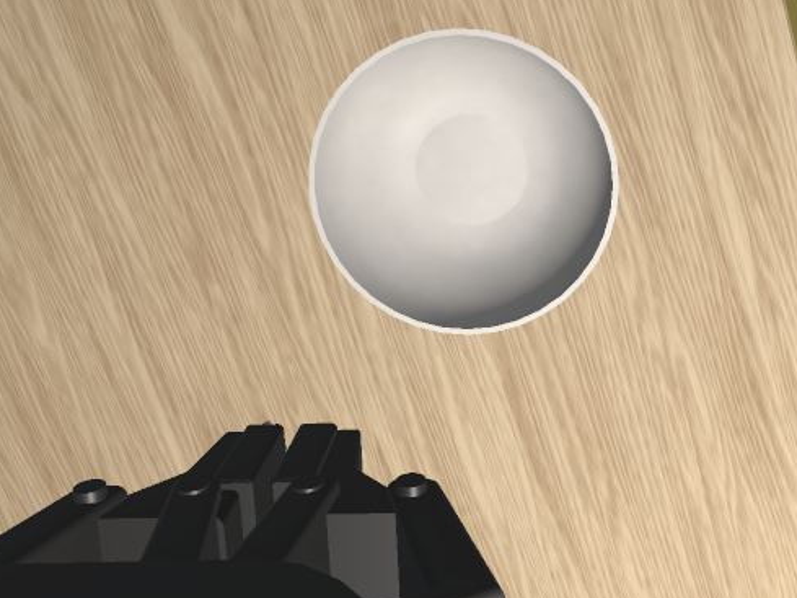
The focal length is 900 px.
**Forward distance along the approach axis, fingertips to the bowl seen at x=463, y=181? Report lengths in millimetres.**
343 millimetres

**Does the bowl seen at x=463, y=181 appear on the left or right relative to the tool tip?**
Right

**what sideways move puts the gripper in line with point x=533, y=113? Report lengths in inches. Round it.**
Right by 2 inches

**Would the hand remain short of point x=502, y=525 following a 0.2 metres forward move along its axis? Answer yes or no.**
Yes

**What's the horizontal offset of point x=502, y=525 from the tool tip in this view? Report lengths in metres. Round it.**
Right by 0.03 metres

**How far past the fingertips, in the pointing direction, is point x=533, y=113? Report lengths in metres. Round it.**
0.34 metres

